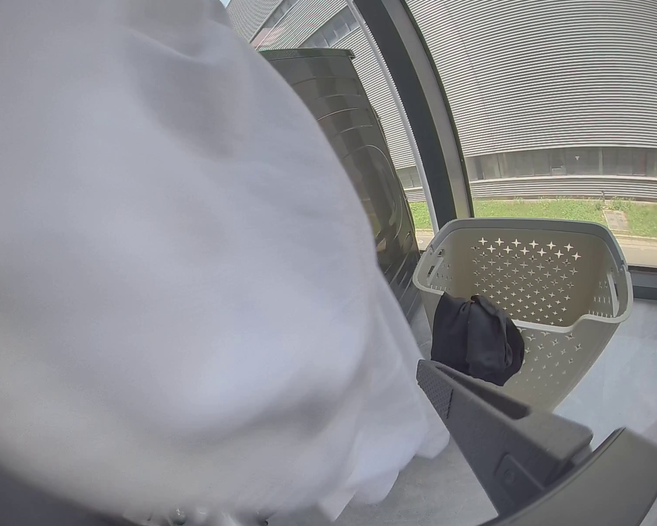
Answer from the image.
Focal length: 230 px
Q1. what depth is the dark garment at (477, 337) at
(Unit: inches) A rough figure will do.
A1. Estimated at 12 in.

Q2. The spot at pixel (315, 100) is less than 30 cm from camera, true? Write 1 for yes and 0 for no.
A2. 0

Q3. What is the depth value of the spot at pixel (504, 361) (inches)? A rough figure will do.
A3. The camera is 10 in from the spot at pixel (504, 361).

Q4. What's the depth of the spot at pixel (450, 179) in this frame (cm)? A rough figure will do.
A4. Estimated at 56 cm.

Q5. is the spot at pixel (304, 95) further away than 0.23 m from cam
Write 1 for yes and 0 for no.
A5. 1

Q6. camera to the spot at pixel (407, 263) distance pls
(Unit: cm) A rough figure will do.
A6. 71 cm.

